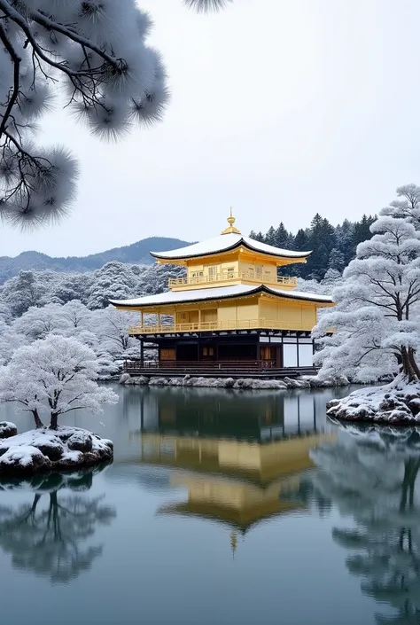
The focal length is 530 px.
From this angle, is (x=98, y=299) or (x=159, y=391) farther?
(x=98, y=299)

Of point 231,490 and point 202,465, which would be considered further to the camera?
point 202,465

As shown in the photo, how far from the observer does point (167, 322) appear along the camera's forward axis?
132 feet

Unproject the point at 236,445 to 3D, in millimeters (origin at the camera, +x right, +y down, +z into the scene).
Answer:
(554, 2814, 11188)

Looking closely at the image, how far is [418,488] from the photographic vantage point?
8008 millimetres

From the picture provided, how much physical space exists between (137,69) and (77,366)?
7941 millimetres

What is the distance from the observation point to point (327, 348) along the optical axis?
15.9 metres

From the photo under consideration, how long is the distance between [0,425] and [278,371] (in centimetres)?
1622

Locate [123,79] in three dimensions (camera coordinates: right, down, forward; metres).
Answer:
(-0.52, -1.41, 3.20)

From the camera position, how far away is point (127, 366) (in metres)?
29.5

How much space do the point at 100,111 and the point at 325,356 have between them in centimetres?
1429

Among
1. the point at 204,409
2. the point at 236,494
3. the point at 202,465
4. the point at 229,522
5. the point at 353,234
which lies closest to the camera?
the point at 229,522

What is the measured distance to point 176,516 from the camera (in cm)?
668

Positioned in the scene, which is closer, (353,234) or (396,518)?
(396,518)

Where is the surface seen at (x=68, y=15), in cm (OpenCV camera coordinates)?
(-77, -162, 288)

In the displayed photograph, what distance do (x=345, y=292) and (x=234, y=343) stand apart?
12.8m

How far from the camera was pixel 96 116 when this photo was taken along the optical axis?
3.59 meters

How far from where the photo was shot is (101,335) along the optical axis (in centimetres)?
3519

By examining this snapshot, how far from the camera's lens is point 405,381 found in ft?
48.6

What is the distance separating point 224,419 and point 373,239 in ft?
21.9

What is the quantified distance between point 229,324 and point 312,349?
5.39m

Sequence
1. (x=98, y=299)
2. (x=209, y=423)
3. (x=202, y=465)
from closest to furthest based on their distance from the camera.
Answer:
(x=202, y=465) < (x=209, y=423) < (x=98, y=299)

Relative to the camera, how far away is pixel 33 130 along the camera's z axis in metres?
3.69
